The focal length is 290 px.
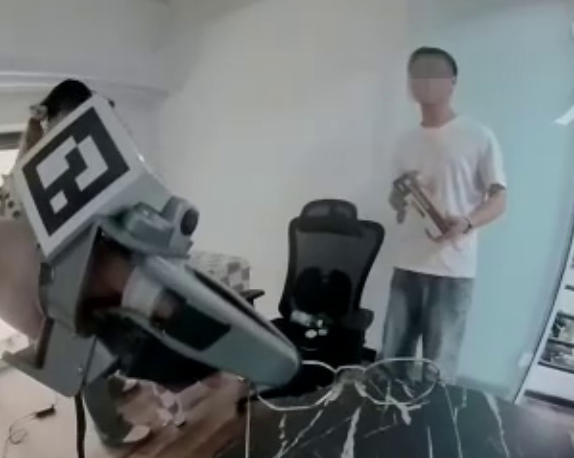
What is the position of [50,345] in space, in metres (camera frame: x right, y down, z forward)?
(-0.133, 0.056, 0.125)

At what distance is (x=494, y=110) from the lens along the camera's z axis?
1.303 meters

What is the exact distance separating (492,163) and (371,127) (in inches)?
30.07

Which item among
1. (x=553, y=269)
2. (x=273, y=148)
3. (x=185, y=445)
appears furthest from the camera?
(x=273, y=148)

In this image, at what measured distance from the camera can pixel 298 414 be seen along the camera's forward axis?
0.462m

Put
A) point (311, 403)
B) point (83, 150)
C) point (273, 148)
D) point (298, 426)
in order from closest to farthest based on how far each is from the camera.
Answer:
point (83, 150)
point (298, 426)
point (311, 403)
point (273, 148)

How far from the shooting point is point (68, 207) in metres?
0.119

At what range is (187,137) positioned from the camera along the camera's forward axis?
2455mm

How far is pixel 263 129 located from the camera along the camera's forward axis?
2.041 meters

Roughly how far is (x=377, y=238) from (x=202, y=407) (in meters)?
1.276

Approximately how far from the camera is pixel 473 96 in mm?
1352

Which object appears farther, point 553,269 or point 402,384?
point 553,269

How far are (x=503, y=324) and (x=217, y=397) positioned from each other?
166.9cm

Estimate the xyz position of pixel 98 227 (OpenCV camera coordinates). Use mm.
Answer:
(-86, -5, 123)

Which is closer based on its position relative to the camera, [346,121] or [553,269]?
[553,269]

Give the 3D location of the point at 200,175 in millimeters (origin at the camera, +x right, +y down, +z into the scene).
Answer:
(-699, -457, 2401)

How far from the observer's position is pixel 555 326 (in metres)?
1.340

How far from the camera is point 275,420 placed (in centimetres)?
44.8

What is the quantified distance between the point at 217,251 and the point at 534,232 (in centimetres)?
215.8

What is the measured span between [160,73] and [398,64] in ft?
6.777

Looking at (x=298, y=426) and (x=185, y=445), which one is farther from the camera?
(x=185, y=445)

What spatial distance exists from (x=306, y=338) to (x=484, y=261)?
103.5cm

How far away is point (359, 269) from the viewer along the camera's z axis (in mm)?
1412
